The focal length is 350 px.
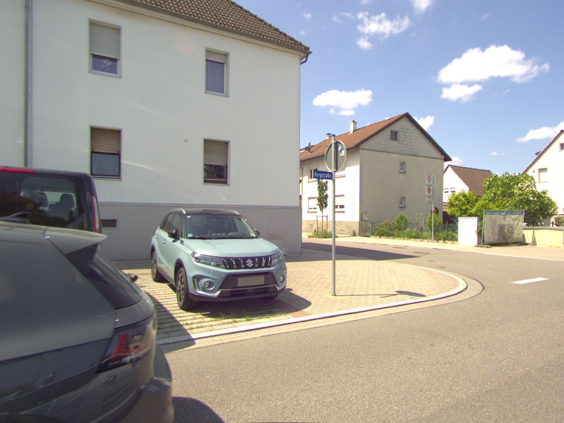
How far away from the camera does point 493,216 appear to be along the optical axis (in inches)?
768

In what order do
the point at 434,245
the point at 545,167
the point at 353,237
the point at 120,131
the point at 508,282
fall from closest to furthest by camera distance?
the point at 508,282 → the point at 120,131 → the point at 434,245 → the point at 353,237 → the point at 545,167

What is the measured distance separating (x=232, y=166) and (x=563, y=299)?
9.81 meters

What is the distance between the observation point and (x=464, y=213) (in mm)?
20620

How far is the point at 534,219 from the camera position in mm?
22327

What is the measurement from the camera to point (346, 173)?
29697 millimetres

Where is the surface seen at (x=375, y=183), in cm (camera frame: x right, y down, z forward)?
(794, -230, 2937)

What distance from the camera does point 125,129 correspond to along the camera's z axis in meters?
10.8

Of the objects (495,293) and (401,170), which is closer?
(495,293)

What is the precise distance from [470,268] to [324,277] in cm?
522

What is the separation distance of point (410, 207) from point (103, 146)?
87.8 ft

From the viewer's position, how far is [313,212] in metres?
34.2

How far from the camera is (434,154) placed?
1283 inches

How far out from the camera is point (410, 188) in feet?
103

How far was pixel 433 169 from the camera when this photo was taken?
32.6m

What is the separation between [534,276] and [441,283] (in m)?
3.15

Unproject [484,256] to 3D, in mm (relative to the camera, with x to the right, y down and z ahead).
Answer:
(8190, 1729, 13983)

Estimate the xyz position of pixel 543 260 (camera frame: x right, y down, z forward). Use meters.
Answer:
(9.61, 1.74, 12.68)

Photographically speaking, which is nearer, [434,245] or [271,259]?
[271,259]

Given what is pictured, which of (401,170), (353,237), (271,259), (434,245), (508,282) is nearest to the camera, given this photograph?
(271,259)

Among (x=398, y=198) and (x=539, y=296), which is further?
(x=398, y=198)

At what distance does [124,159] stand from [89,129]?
4.16 feet

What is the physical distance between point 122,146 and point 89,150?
0.99 m
